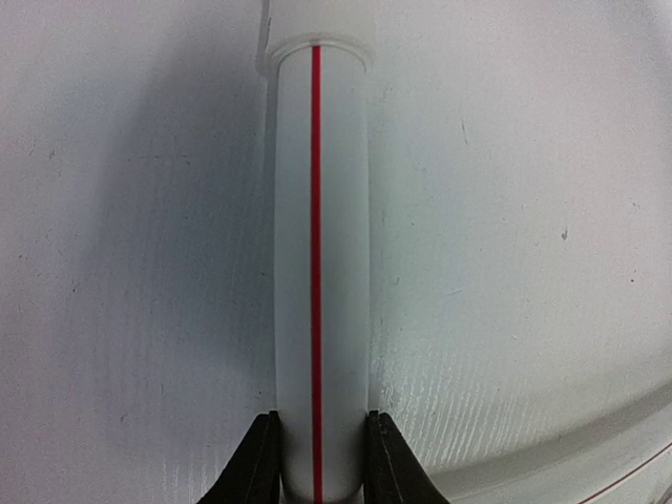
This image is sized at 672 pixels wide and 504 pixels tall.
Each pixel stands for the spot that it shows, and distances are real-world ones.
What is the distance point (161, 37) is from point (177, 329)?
0.342 ft

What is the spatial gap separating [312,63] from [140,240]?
74 mm

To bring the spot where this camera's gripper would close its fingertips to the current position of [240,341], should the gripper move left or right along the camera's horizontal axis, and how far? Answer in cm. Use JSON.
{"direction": "left", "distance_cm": 2.7}

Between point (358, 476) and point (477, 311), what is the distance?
77mm

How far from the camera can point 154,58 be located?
0.107 metres

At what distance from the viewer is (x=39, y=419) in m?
0.093

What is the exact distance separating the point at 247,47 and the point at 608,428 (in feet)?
0.784

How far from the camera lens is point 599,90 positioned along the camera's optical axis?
0.449 ft

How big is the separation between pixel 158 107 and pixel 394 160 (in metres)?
0.083

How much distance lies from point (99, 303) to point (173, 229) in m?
0.036

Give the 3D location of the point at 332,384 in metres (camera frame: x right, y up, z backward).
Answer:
(0.001, -0.032, -0.079)

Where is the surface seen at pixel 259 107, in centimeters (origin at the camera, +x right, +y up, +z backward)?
(-2.2, 4.6, -11.1)

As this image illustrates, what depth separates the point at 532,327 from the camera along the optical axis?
0.122 meters

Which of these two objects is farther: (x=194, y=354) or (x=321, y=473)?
(x=194, y=354)

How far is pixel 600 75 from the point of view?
0.138 meters

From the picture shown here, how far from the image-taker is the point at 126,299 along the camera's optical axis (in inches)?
4.00

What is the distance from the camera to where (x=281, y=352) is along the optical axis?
8.3cm

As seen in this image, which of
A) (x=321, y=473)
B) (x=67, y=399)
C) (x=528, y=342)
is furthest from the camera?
(x=528, y=342)

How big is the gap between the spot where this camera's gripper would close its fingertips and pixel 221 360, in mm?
39

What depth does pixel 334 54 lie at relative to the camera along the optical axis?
0.282 feet

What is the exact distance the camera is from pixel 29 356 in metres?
0.094

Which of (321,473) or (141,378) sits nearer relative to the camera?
(321,473)

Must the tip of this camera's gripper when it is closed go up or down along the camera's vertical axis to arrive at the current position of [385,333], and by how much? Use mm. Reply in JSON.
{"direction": "up", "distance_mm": 23}

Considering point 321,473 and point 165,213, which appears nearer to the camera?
point 321,473

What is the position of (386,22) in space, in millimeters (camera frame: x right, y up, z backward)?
(23, 87, -120)

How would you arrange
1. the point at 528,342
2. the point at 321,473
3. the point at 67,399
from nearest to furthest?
the point at 321,473 → the point at 67,399 → the point at 528,342

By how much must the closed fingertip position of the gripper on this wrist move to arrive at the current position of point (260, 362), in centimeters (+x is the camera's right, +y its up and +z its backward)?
(-2.1, 1.5, -1.3)
